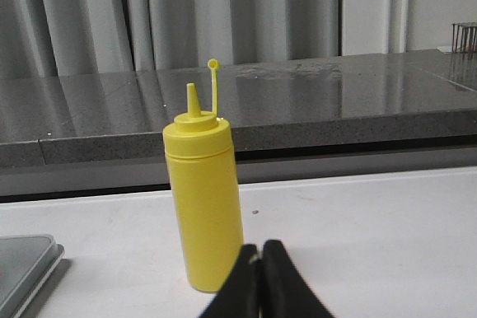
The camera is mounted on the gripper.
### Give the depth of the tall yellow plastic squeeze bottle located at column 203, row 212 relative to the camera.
35.6 centimeters

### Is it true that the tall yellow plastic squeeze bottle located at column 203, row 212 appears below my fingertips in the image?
no

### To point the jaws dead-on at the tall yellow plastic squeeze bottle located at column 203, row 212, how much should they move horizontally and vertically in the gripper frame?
left by 5.3 centimeters; down by 9.5 centimeters

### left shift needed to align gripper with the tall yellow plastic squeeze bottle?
yes

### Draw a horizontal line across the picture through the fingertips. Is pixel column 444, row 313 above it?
no

